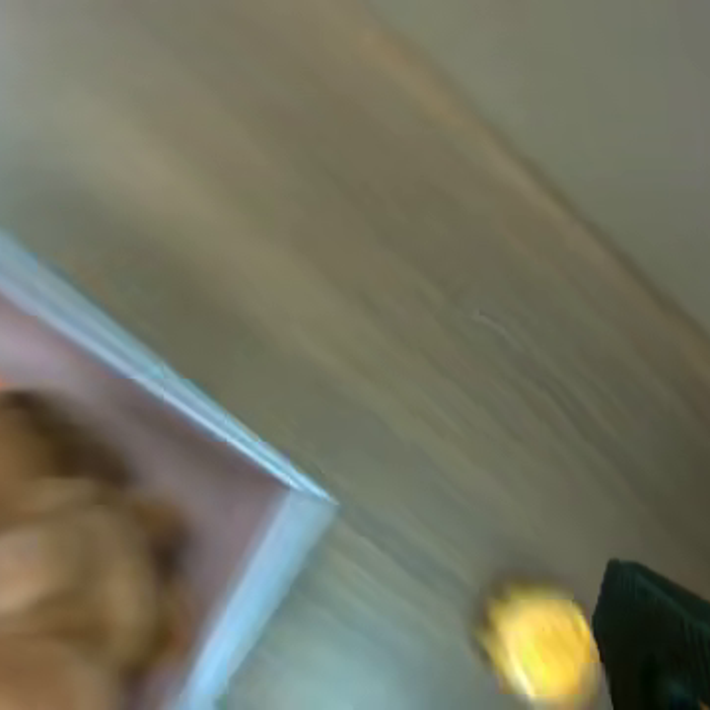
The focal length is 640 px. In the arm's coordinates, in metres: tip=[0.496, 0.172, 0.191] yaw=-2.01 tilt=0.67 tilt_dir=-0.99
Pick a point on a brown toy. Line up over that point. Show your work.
Brown toy: at (60, 541)
Spot straight below the gripper: (108, 487)
Gap right in the image ~ -0.024 m
Gap up in the image ~ -0.010 m
Image right, in the arm's axes = (cos(yaw), sin(yaw)) = (cos(-2.01), sin(-2.01)) = (-0.425, -0.905)
Image up, in the arm's axes = (-sin(yaw), cos(yaw)) = (0.905, -0.425)
Move = gap right * image right + gap up * image up = -0.024 * (-0.425, -0.905) + (-0.010) * (0.905, -0.425) = (0.001, 0.026) m
Goal = tip + move = (0.496, 0.172) + (0.001, 0.026) = (0.497, 0.198) m
Distance to move = sqrt(0.001**2 + 0.026**2) = 0.026 m
Already lined up (within 0.02 m)? 0.026 >= 0.02, so no
